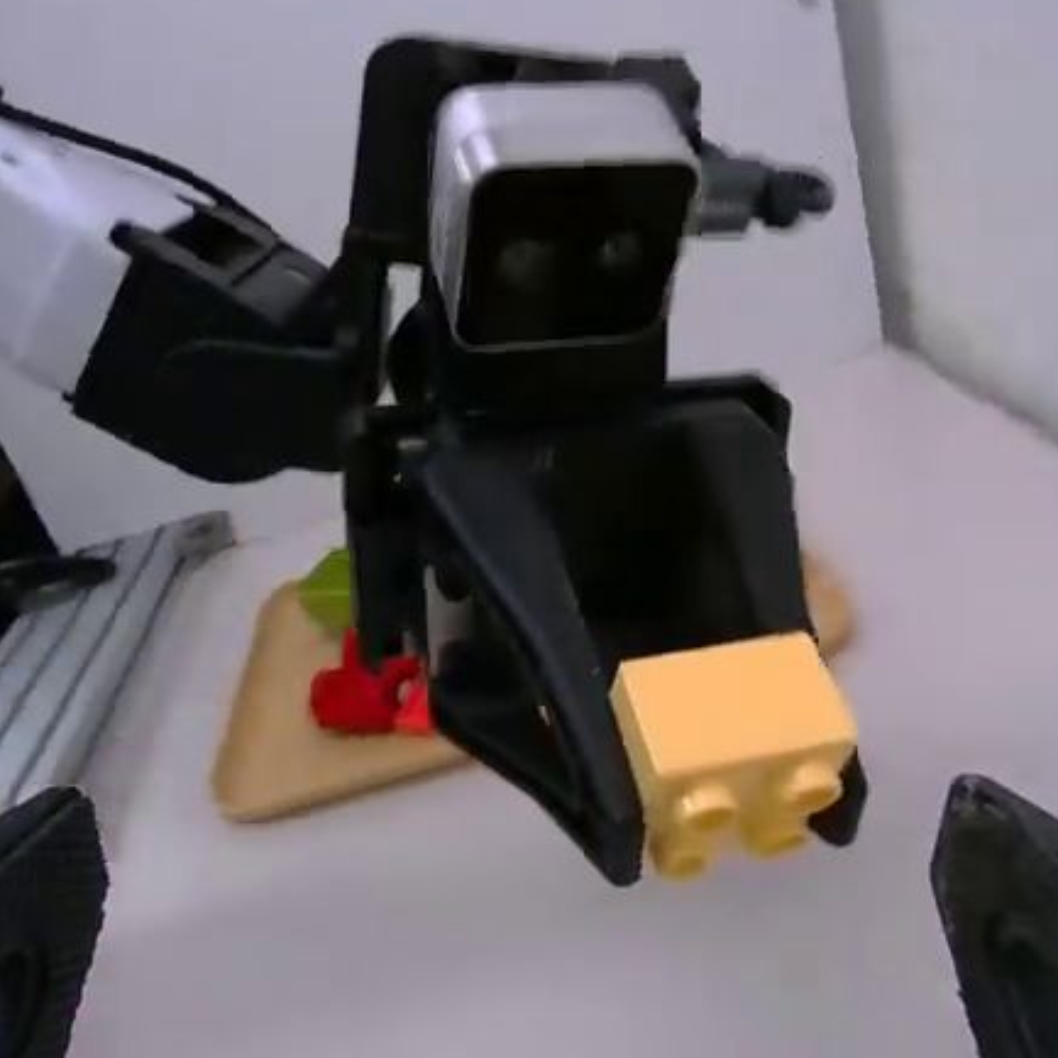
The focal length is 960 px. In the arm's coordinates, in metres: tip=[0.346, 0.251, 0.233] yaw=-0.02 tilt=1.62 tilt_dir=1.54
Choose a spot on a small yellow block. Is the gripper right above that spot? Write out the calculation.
Small yellow block: pixel (736, 729)
Where the gripper would land: below the image
Gap right in the image ≈ 0.027 m
Gap up in the image ≈ 0.041 m
Image right, in the arm's axes = (cos(yaw), sin(yaw)) = (cos(-0.02), sin(-0.02)) = (1.000, -0.020)
Image up, in the arm's axes = (-sin(yaw), cos(yaw)) = (0.020, 1.000)
Move = gap right · image right + gap up · image up = 0.027 · (1.000, -0.020) + 0.041 · (0.020, 1.000) = (0.028, 0.040) m
Goal = tip + move = (0.346, 0.251) + (0.028, 0.040) = (0.374, 0.291) m
Length of the move = √(0.028² + 0.040²) = 0.049 m
Lined up (within 0.02 m)? 0.049 ≥ 0.02, so no
